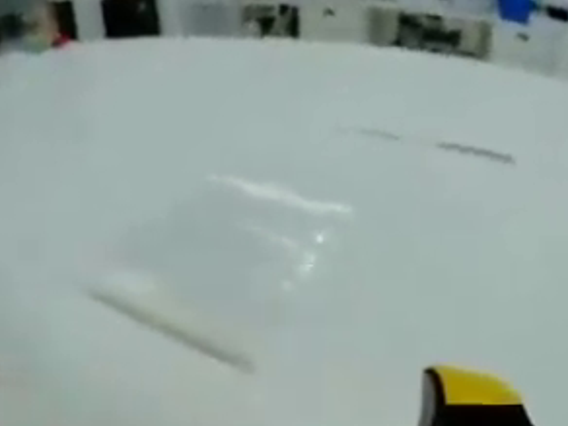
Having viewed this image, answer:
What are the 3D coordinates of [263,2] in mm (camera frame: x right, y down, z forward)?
(-86, -1276, 2292)

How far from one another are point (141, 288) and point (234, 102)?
45.3cm

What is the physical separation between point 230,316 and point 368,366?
4.28 inches

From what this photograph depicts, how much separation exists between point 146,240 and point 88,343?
128mm

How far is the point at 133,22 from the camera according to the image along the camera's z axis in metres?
2.30

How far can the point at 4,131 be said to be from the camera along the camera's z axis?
2.025 feet

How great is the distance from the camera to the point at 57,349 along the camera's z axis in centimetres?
26.0

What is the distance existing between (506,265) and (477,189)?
0.13 m

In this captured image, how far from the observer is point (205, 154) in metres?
0.53

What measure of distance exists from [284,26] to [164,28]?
4.377 ft

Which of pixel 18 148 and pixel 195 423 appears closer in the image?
pixel 195 423

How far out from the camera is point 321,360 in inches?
10.63

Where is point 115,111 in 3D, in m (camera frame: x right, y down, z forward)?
(-0.296, -0.178, 0.673)

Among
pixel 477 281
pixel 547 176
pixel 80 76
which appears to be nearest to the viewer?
pixel 477 281

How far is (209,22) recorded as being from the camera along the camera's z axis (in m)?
2.69

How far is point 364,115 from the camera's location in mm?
637

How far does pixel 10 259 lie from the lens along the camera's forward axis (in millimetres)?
337

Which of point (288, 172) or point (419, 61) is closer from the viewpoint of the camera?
point (288, 172)

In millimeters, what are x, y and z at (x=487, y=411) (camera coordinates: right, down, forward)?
(52, 49, 85)

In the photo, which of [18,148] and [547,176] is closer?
[547,176]

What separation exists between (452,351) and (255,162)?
326 millimetres

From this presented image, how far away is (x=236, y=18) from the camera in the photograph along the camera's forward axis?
9.433ft

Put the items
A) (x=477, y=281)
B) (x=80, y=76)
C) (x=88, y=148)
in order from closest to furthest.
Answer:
(x=477, y=281) < (x=88, y=148) < (x=80, y=76)
